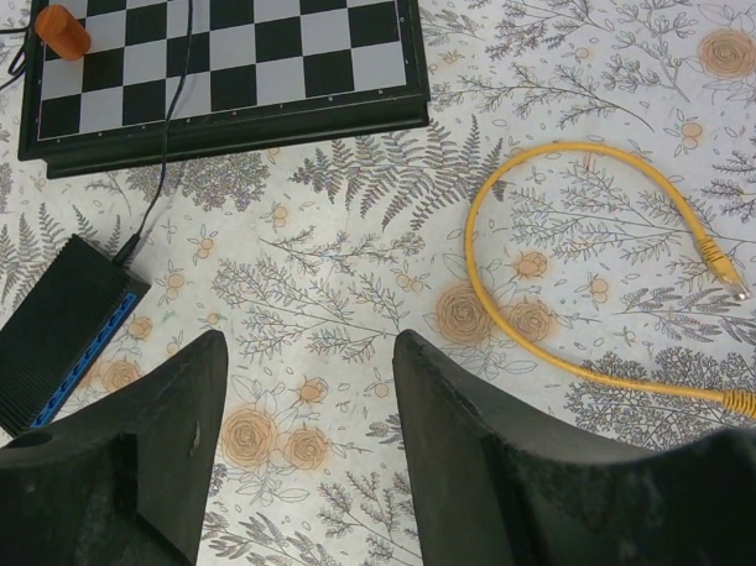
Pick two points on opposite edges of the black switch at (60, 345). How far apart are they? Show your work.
True span ~ 7.0 cm
Endpoints: (15, 311), (89, 367)
Span in the image = sqrt((89 - 15)**2 + (367 - 311)**2) = 93 px
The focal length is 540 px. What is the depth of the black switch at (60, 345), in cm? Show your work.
Distance from the camera = focal length * true span / span in the image = 540 * 7.0 / 93 = 40.6 cm
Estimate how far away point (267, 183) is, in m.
0.41
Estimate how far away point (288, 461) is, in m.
0.36
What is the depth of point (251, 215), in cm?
41.0
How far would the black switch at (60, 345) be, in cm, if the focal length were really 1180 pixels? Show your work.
Distance from the camera = focal length * true span / span in the image = 1180 * 7.0 / 93 = 88.8 cm
